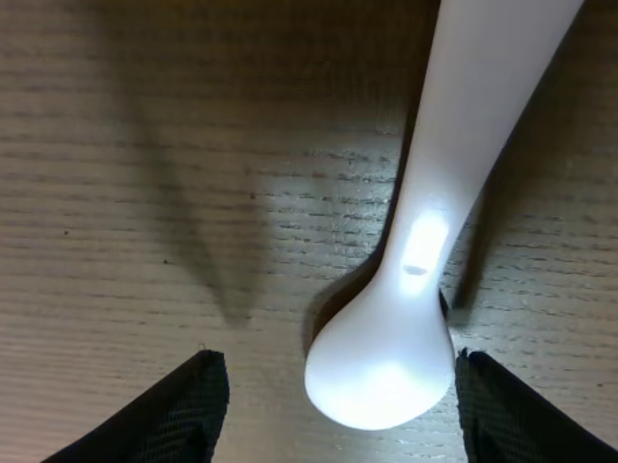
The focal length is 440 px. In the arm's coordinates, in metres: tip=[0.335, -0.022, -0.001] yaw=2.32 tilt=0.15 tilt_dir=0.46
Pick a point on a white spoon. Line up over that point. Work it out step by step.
White spoon: at (379, 363)
Where the gripper would land: (332, 361)
Error right in the image ≈ 0.010 m
Error up in the image ≈ 0.002 m
Image right, in the arm's axes = (cos(yaw), sin(yaw)) = (cos(2.32), sin(2.32)) = (-0.681, 0.732)
Image up, in the arm's axes = (-sin(yaw), cos(yaw)) = (-0.732, -0.681)
Move = error right × image right + error up × image up = 0.010 × (-0.681, 0.732) + 0.002 × (-0.732, -0.681) = (-0.008, 0.006) m
Target = tip + move = (0.335, -0.022) + (-0.008, 0.006) = (0.327, -0.016) m
Distance to move = √((-0.008)² + 0.006²) = 0.010 m
Lined up already (within 0.02 m)? 0.010 < 0.02, so yes
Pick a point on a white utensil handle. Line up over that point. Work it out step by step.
White utensil handle: at (505, 14)
Where the gripper would land: (332, 361)
Error right in the image ≈ 0.024 m
Error up in the image ≈ 0.071 m
Image right, in the arm's axes = (cos(yaw), sin(yaw)) = (cos(2.32), sin(2.32)) = (-0.681, 0.732)
Image up, in the arm's axes = (-sin(yaw), cos(yaw)) = (-0.732, -0.681)
Move = error right × image right + error up × image up = 0.024 × (-0.681, 0.732) + 0.071 × (-0.732, -0.681) = (-0.068, -0.031) m
Target = tip + move = (0.335, -0.022) + (-0.068, -0.031) = (0.267, -0.053) m
Distance to move = √((-0.068)² + (-0.031)²) = 0.075 m
Lined up already (within 0.02 m)? 0.075 ≥ 0.02, so no
